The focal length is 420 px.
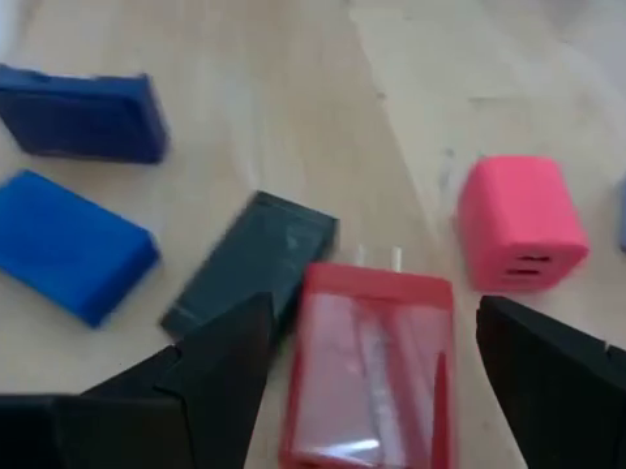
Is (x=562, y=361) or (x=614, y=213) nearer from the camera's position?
(x=562, y=361)

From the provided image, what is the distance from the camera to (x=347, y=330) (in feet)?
0.372

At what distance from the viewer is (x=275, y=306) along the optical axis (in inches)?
5.07

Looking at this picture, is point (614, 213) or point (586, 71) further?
point (586, 71)

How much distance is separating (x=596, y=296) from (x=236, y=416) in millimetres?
142

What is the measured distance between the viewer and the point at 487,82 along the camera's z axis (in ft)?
0.751

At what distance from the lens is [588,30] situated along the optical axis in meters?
0.266

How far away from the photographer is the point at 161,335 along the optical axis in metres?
0.141

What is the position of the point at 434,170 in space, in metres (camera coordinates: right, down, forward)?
(0.055, -0.029, 0.188)

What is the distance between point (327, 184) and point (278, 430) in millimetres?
100

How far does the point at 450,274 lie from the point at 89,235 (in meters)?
0.128

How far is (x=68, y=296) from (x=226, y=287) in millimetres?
48

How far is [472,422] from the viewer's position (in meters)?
0.125

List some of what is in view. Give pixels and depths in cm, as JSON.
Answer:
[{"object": "red charger", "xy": [363, 358], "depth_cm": 10.9}]

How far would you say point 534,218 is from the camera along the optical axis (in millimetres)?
131

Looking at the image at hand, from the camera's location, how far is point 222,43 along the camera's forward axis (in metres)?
0.243

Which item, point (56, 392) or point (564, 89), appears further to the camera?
point (564, 89)

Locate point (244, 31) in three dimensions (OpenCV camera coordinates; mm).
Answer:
(-40, -120, 251)
